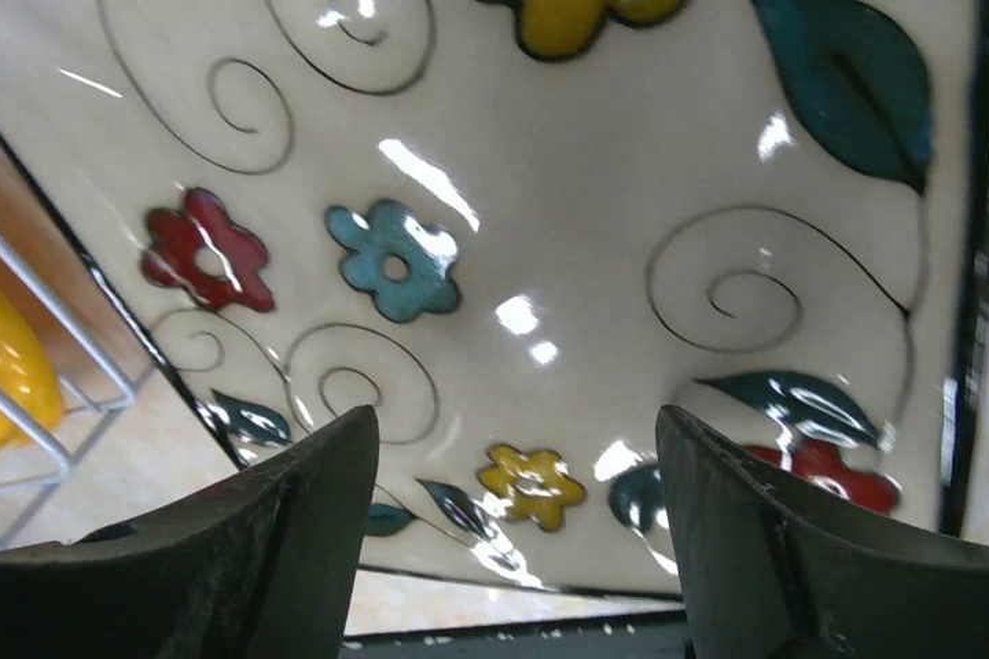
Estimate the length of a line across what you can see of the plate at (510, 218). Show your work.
True size ≈ 21.8 cm
Opposite edges: (113, 297), (988, 297)
Apparent size = 988 − 113 = 875 px
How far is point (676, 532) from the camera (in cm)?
12.8
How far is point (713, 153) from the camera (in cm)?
11.2
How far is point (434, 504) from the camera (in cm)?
20.1
